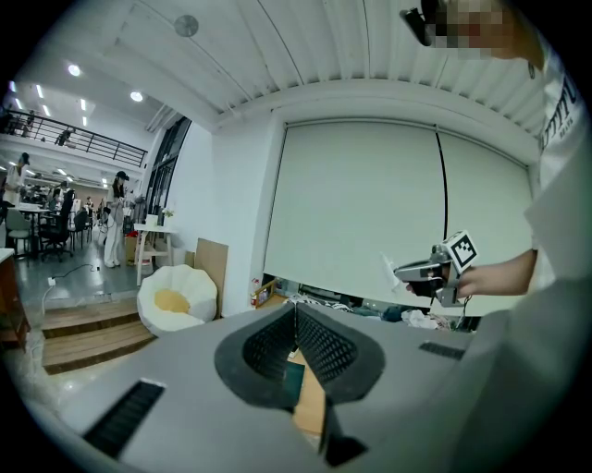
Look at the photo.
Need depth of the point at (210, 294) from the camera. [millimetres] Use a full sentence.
The distance between the lens and the point at (210, 294) is 1358 millimetres.
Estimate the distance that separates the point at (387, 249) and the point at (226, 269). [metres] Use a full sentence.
Between the point at (387, 249) and the point at (226, 269), the distance is 1.688 metres.
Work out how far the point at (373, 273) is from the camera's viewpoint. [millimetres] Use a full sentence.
In camera coordinates, the point at (373, 273) has a depth of 1169 millimetres.
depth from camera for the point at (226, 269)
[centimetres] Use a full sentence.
From where the picture was taken, the point at (226, 269) is about 149.2 centimetres away.
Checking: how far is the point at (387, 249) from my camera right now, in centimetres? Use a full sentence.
In camera coordinates, the point at (387, 249) has a depth of 113.6 centimetres.
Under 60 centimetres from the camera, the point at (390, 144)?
no
